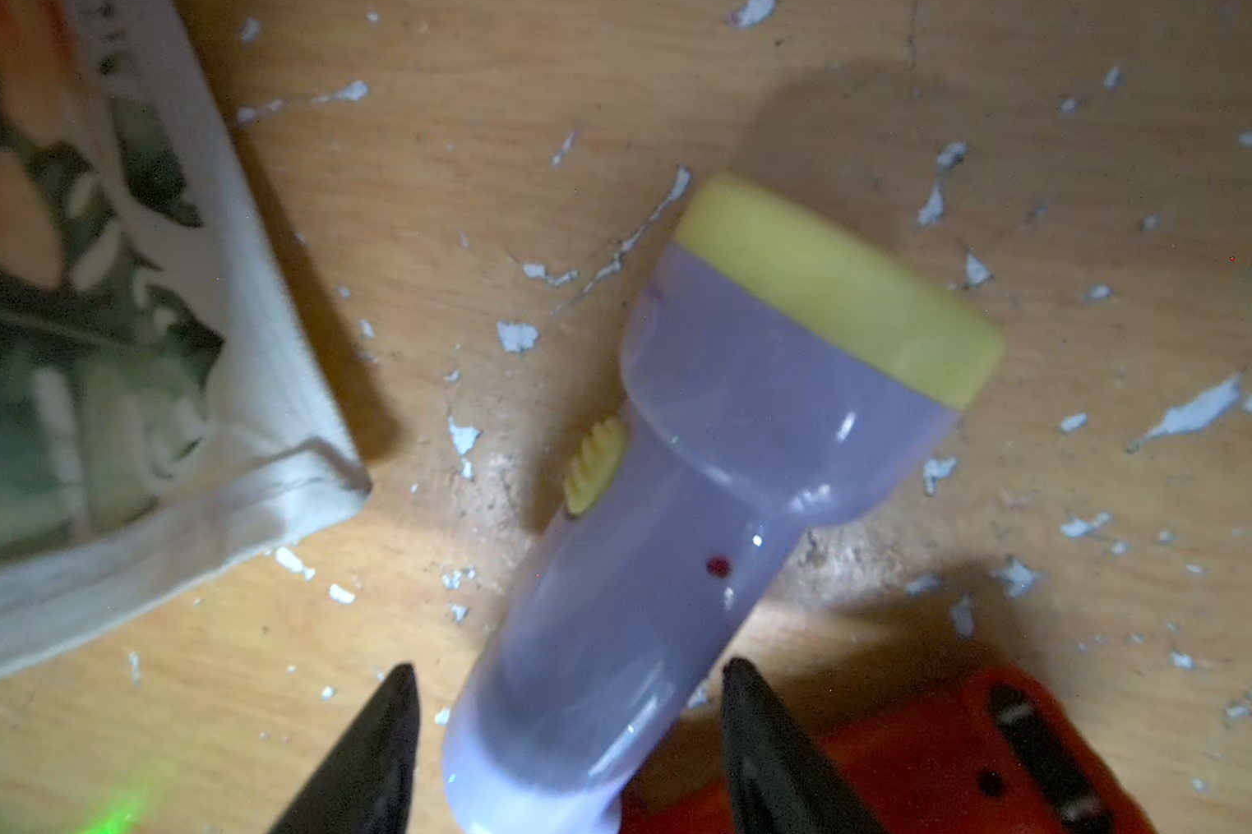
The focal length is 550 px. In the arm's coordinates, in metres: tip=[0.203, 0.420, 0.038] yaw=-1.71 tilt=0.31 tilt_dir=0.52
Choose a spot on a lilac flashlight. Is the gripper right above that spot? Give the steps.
Lilac flashlight: pixel (725, 468)
Where the gripper would land: (578, 699)
Offset right in the picture: about 0.020 m
Offset up in the picture: about 0.043 m
Picture right, in the arm's axes = (cos(yaw), sin(yaw)) = (cos(-1.71), sin(-1.71)) = (-0.139, -0.990)
Picture up, in the arm's axes = (-sin(yaw), cos(yaw)) = (0.990, -0.139)
Move = offset right * picture right + offset up * picture up = 0.020 * (-0.139, -0.990) + 0.043 * (0.990, -0.139) = (0.040, -0.026) m
Target = tip + move = (0.203, 0.420) + (0.040, -0.026) = (0.243, 0.394) m
Length of the move = sqrt(0.040^2 + (-0.026)^2) = 0.048 m
Lined up (within 0.02 m)? 0.048 >= 0.02, so no
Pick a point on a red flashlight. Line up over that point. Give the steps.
Red flashlight: pixel (954, 769)
Where the gripper would land: (578, 699)
Offset right in the picture: about 0.063 m
Offset up in the picture: about -0.010 m
Picture right, in the arm's axes = (cos(yaw), sin(yaw)) = (cos(-1.71), sin(-1.71)) = (-0.139, -0.990)
Picture up, in the arm's axes = (-sin(yaw), cos(yaw)) = (0.990, -0.139)
Move = offset right * picture right + offset up * picture up = 0.063 * (-0.139, -0.990) + (-0.010) * (0.990, -0.139) = (-0.019, -0.061) m
Target = tip + move = (0.203, 0.420) + (-0.019, -0.061) = (0.184, 0.359) m
Length of the move = sqrt((-0.019)^2 + (-0.061)^2) = 0.064 m
Lined up to begin with (within 0.02 m)? 0.064 >= 0.02, so no
